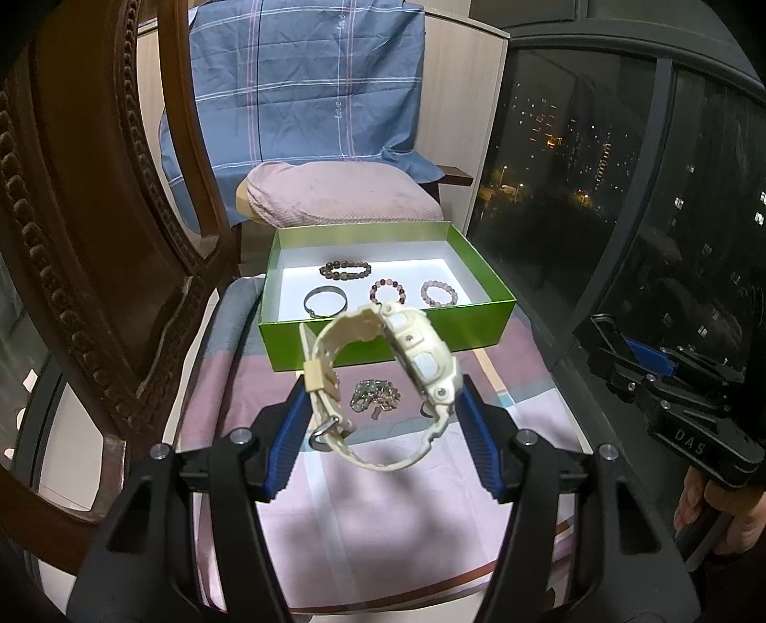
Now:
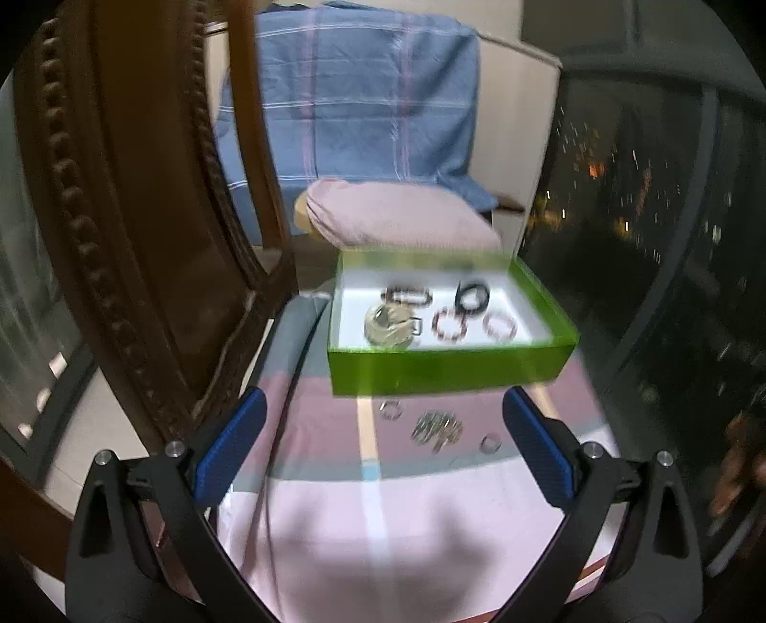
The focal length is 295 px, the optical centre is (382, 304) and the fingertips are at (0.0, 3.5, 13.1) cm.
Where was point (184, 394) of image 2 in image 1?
[128, 375]
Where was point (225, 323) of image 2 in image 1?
[165, 309]
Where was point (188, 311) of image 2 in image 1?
[127, 298]
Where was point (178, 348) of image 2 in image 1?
[120, 333]
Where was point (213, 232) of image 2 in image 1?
[147, 223]
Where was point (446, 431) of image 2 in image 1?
[383, 398]
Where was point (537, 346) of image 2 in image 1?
[475, 309]
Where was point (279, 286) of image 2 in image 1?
[218, 270]
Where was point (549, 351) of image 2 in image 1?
[488, 313]
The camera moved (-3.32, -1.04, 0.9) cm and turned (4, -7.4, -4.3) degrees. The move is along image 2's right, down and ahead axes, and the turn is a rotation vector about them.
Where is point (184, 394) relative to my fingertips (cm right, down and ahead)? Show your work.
Match in image 1: (128, 375)
Lens distortion: too large to triangulate
Depth by eye ≈ 15.2 cm
Right of the camera ≈ -12.8 cm
Down from the camera ≈ 5.7 cm
Offset = (right, down, depth) - fingertips = (-12.8, 5.7, 15.2) - (0.0, 3.5, 13.1) = (-12.8, 2.2, 2.1) cm
Between the fingers? no
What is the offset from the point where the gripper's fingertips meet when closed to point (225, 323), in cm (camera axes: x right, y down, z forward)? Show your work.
Match in image 1: (165, 309)
Lens distortion: too large to triangulate
Depth by eye ≈ 21.8 cm
Right of the camera ≈ -12.9 cm
Down from the camera ≈ 1.5 cm
Offset = (right, down, depth) - fingertips = (-12.9, 1.5, 21.8) - (0.0, 3.5, 13.1) = (-12.9, -2.0, 8.7) cm
Between the fingers? no
